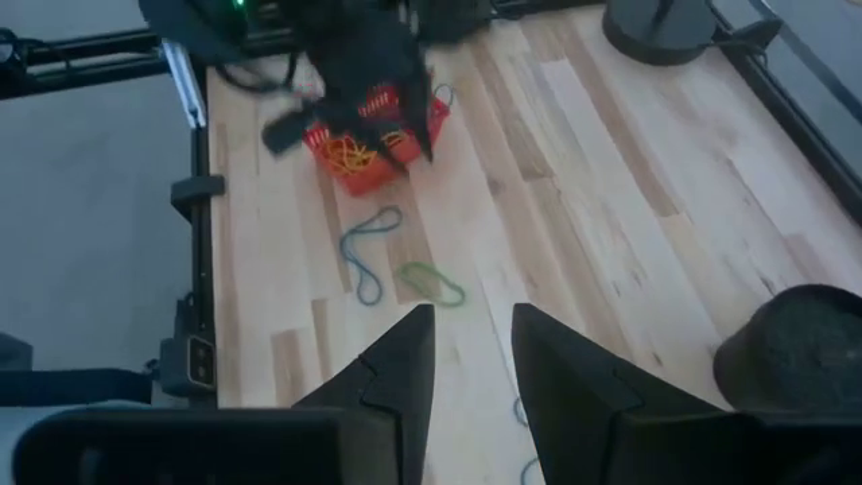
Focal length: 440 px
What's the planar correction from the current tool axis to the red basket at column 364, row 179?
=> 3.5 inches to the left / 1.9 inches down
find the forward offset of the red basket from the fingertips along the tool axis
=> 15.3 inches
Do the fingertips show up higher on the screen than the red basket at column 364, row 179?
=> no
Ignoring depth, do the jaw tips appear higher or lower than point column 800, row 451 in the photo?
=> higher
